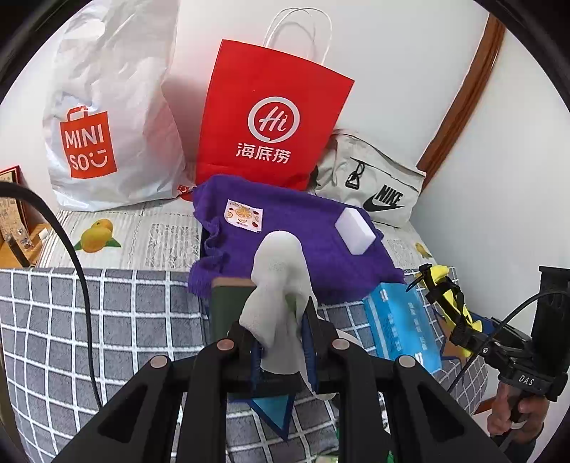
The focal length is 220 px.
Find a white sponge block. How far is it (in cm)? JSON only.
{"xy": [356, 232], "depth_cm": 39.2}
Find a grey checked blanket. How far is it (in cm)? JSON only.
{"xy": [107, 321], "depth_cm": 17.7}
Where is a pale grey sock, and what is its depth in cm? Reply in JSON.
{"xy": [278, 285], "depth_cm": 9.7}
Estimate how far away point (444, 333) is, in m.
0.345
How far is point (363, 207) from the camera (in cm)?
47.0
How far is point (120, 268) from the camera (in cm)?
22.9
